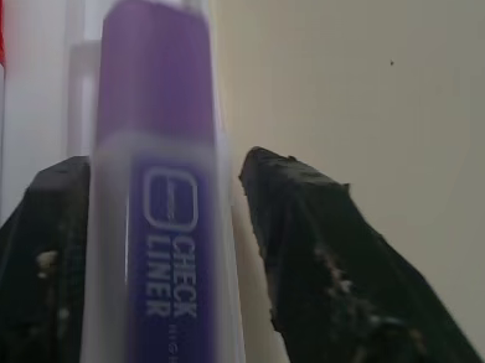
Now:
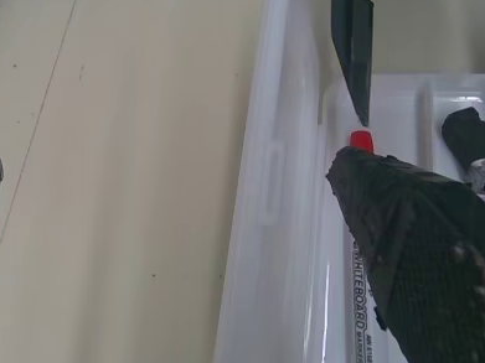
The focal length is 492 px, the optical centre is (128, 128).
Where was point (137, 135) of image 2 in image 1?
out of view
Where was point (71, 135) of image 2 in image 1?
out of view
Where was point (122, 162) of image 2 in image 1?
out of view
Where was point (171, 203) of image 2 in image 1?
out of view
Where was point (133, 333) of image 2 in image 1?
out of view
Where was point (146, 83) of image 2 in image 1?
out of view
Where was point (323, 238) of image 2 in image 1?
out of view
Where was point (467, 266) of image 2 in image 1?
on the gripper
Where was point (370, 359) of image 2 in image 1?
out of view
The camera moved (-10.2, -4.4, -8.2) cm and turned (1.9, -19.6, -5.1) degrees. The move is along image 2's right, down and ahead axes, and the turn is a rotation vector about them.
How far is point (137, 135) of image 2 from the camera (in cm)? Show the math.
Same point in image 1: out of view, so can't triangulate
Depth ≈ 29.6 cm
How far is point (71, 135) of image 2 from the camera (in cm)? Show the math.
Same point in image 1: out of view, so can't triangulate
Depth ≈ 31.4 cm
